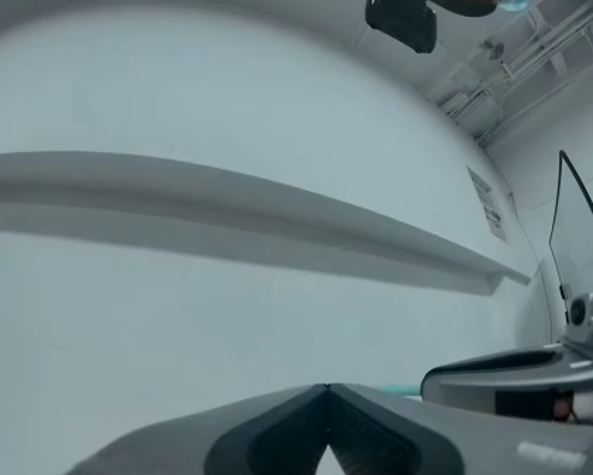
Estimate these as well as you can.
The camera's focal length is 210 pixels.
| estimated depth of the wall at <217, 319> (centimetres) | 47.5 |
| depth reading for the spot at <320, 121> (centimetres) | 70.7 |
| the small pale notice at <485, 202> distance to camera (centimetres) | 117.9 |
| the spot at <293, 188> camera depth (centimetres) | 53.5 |
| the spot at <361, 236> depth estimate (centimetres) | 73.4 |
